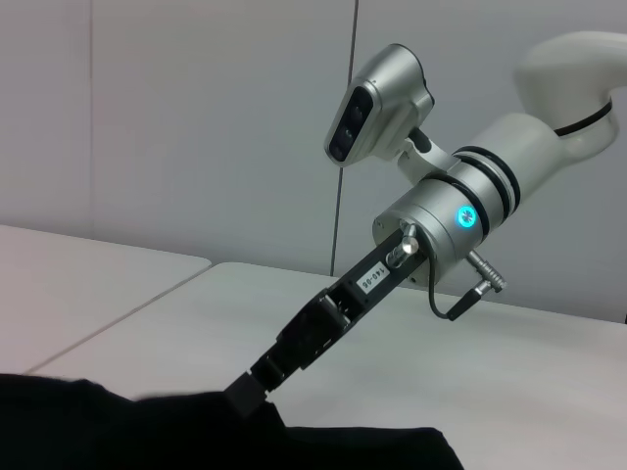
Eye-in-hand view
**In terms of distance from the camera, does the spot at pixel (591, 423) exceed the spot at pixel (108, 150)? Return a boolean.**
false

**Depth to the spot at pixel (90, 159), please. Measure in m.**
0.863

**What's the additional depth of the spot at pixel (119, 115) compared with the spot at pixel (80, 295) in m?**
0.178

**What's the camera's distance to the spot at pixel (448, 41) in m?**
0.713

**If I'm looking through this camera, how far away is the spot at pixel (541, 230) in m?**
0.733

